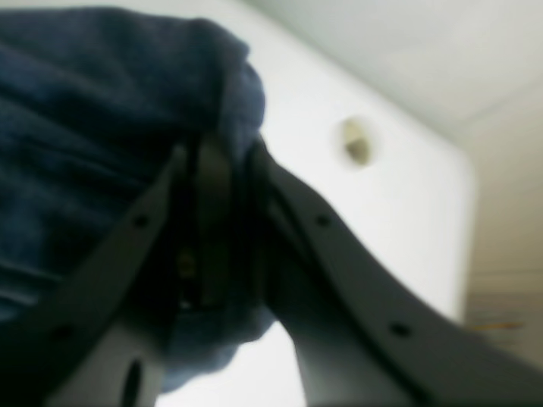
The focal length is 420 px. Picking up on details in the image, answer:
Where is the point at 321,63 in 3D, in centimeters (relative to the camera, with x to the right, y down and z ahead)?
(6.4, -18.4, 54.4)

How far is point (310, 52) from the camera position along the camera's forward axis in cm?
54.0

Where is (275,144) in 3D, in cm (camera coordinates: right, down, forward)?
(0.3, -6.8, 47.4)

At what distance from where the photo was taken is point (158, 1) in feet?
1.422

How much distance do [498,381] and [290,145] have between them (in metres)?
0.441

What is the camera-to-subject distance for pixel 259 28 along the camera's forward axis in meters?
0.501

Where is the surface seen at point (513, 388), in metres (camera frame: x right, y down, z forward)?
(0.028, 0.022, 0.053)

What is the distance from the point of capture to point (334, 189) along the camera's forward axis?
50.8 centimetres

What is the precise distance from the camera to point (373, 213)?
1.750 feet

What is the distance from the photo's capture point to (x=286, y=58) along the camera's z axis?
513 millimetres

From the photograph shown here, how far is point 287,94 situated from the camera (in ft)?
1.636

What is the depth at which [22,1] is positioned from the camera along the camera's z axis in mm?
361

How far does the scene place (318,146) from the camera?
50.8 centimetres
